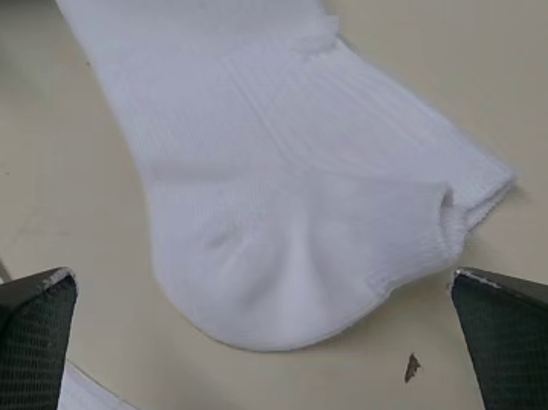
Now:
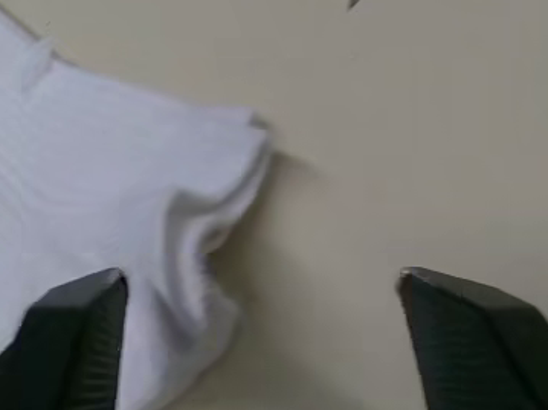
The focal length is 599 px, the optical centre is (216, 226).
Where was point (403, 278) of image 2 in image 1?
on the gripper
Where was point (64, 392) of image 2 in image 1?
on the gripper
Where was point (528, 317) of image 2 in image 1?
on the gripper
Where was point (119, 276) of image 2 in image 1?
on the gripper
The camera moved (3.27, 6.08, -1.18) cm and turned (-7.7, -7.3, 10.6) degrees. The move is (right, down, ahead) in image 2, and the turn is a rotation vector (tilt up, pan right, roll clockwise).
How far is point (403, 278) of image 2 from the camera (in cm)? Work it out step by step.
In image 1: it moves with the camera, so can't triangulate
Depth ≈ 10.5 cm
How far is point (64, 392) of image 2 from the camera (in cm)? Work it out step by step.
In image 1: it moves with the camera, so can't triangulate
Depth ≈ 6.4 cm
